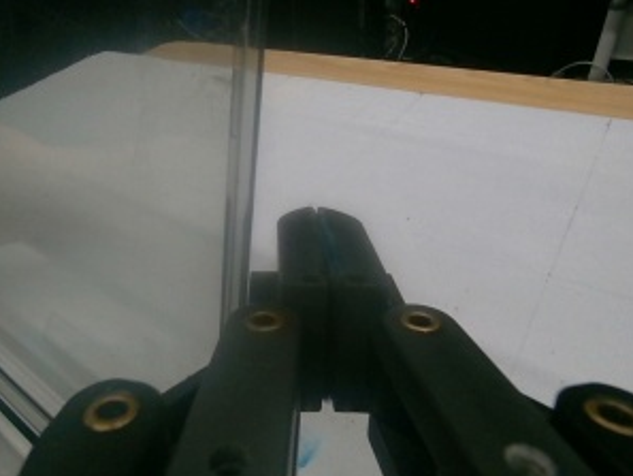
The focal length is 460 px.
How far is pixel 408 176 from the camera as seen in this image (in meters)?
0.270

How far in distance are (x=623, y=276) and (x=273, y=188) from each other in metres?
0.174

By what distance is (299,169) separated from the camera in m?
0.287

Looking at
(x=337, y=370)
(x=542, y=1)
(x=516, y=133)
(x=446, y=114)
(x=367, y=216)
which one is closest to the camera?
(x=337, y=370)

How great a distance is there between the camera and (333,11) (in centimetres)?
166.0

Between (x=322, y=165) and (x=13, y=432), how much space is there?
0.680 feet

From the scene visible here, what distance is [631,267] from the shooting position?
0.668ft

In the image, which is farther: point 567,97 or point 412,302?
point 567,97

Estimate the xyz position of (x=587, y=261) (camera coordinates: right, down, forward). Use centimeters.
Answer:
(11.6, 1.0, 20.8)

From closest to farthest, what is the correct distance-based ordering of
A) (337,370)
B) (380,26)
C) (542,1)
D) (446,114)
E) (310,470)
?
(337,370)
(310,470)
(446,114)
(542,1)
(380,26)

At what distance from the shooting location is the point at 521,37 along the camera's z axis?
1.491m

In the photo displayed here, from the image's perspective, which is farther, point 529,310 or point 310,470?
point 529,310

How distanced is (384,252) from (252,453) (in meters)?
0.180

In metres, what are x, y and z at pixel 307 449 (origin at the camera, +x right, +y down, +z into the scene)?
(-0.003, 0.070, 0.154)

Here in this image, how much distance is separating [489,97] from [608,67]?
4.367 feet

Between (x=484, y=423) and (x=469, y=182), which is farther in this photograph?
(x=469, y=182)

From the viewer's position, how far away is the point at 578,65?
4.588 feet

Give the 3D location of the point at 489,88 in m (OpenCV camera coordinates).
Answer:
(0.130, -0.113, 0.361)

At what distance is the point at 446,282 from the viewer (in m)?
0.206

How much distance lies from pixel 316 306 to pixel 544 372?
12.7cm

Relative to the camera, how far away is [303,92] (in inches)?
14.82

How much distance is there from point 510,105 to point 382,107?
3.34 inches

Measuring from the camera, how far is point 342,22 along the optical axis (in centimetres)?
169.7
